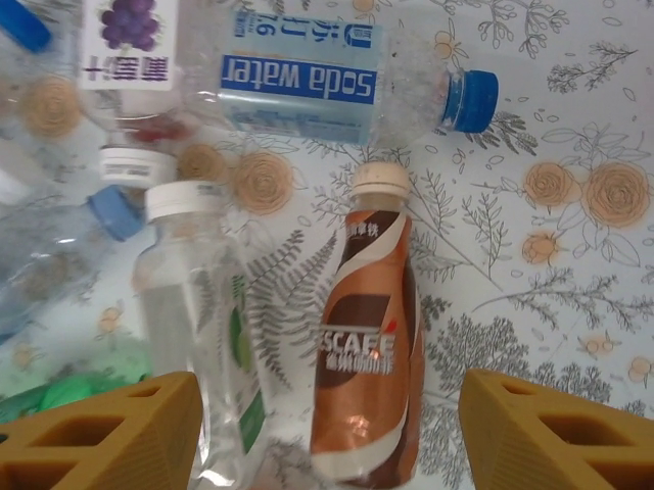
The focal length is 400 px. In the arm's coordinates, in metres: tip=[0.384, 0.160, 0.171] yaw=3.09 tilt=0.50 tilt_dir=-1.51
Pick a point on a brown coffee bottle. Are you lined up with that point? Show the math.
Brown coffee bottle: pixel (368, 357)
Spot straight below the gripper: (343, 320)
Error right in the image ≈ 0.011 m
Error up in the image ≈ -0.016 m
Image right, in the arm's axes = (cos(yaw), sin(yaw)) = (cos(3.09), sin(3.09)) = (-0.999, 0.052)
Image up, in the arm's axes = (-sin(yaw), cos(yaw)) = (-0.052, -0.999)
Move = error right × image right + error up × image up = 0.011 × (-0.999, 0.052) + (-0.016) × (-0.052, -0.999) = (-0.010, 0.017) m
Target = tip + move = (0.384, 0.160) + (-0.010, 0.017) = (0.374, 0.177) m
Length of the move = √((-0.010)² + 0.017²) = 0.01972 m
Lined up (within 0.02 m)? 0.01972 < 0.02, so yes
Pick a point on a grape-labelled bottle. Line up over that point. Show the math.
Grape-labelled bottle: pixel (128, 41)
Spot straight below the gripper: (343, 320)
Error right in the image ≈ -0.115 m
Error up in the image ≈ 0.149 m
Image right, in the arm's axes = (cos(yaw), sin(yaw)) = (cos(3.09), sin(3.09)) = (-0.999, 0.052)
Image up, in the arm's axes = (-sin(yaw), cos(yaw)) = (-0.052, -0.999)
Move = error right × image right + error up × image up = -0.115 × (-0.999, 0.052) + 0.149 × (-0.052, -0.999) = (0.107, -0.155) m
Target = tip + move = (0.384, 0.160) + (0.107, -0.155) = (0.491, 0.005) m
Length of the move = √(0.107² + (-0.155)²) = 0.188 m
Lined up to begin with (within 0.02 m)? 0.188 ≥ 0.02, so no
